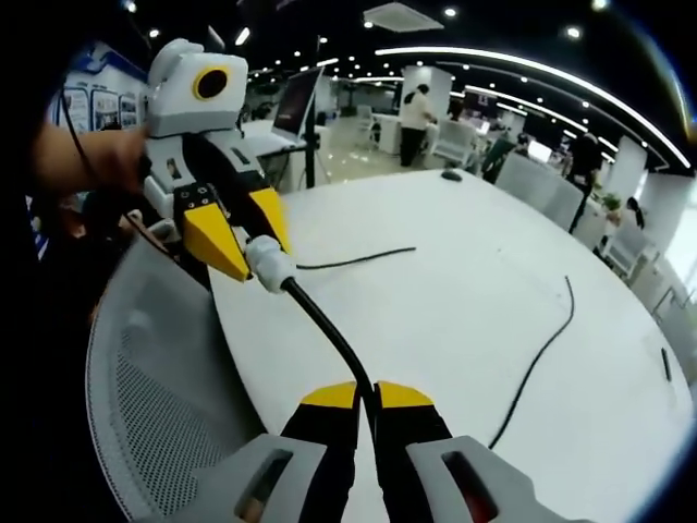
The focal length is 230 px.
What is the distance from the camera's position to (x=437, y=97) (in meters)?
4.581

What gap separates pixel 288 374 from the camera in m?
0.261

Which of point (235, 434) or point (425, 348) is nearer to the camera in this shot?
point (235, 434)

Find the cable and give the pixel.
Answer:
[328, 328]

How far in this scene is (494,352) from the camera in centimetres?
29.8

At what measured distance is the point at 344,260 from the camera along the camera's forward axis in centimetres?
43.1

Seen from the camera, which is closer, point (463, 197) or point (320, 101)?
point (463, 197)

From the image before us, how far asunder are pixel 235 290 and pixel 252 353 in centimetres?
12.9

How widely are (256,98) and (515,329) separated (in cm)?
631.5

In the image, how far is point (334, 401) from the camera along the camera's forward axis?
0.082 meters

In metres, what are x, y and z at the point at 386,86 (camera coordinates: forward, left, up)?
(4.692, -0.740, 4.953)

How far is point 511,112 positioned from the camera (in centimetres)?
389.2

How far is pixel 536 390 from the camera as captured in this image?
9.51 inches

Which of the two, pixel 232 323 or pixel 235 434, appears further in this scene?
pixel 232 323

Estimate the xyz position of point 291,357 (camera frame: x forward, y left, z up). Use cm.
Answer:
(27.8, 8.8, -11.3)

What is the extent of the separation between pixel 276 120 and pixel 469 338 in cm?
90.8

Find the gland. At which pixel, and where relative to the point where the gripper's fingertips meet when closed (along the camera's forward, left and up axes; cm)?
(267, 263), offset (-1.8, 4.9, 6.6)

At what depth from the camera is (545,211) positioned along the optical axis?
0.827 metres

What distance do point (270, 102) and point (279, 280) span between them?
614.8 cm
